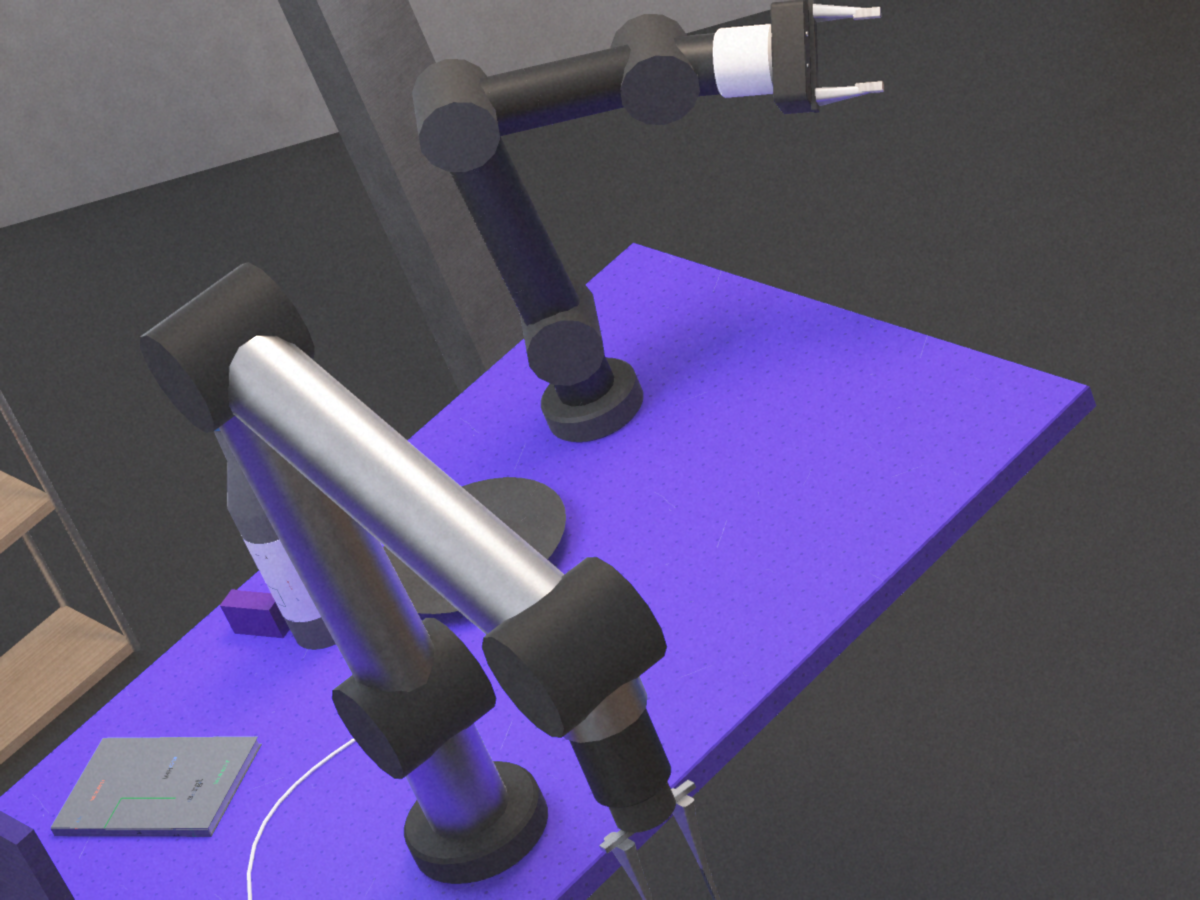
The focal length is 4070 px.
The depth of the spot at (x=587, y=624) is 3.38 meters.
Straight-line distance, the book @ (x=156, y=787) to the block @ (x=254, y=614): 0.24 meters.
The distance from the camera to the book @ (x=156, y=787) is 4.17 meters.
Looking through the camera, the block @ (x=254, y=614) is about 4.31 meters away.
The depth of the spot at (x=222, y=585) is 5.94 meters.
